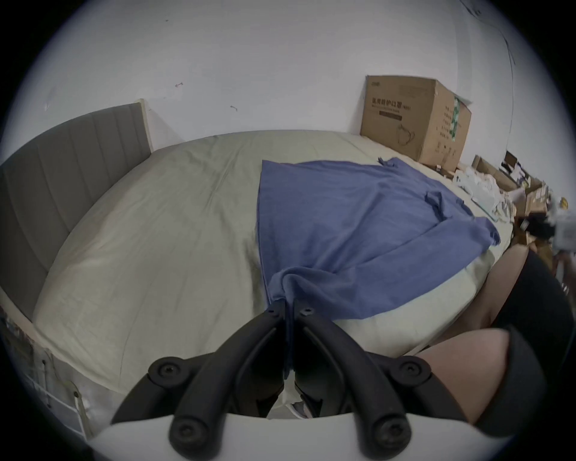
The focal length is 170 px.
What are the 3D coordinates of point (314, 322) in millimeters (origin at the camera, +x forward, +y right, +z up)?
(78, 13, -46)

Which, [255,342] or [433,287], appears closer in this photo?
[255,342]

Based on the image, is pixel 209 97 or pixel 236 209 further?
pixel 209 97

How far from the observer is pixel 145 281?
0.171 meters

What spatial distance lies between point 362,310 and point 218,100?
1.199 metres

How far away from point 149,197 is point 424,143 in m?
1.173

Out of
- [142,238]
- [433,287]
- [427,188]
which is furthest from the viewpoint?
[427,188]

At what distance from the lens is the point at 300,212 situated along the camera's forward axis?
278 mm

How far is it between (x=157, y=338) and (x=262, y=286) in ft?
0.451

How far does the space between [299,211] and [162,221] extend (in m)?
0.255

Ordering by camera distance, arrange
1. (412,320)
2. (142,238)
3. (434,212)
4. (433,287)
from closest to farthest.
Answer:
(412,320) < (433,287) < (142,238) < (434,212)

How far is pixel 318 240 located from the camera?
9.11 inches

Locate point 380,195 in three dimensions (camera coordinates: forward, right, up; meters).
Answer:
(0.325, 0.198, 0.076)

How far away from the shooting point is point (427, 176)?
538 mm

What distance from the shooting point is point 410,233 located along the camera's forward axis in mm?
246

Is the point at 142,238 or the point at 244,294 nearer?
the point at 244,294

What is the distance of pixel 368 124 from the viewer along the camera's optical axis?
1.013 meters

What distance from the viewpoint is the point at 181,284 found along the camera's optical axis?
176mm

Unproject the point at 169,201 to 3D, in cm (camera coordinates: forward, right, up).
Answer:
(31.5, -26.3, 6.5)

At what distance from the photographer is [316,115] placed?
1003 mm

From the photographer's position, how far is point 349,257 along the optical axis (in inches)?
8.32

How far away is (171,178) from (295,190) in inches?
14.78

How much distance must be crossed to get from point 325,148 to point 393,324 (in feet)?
2.165
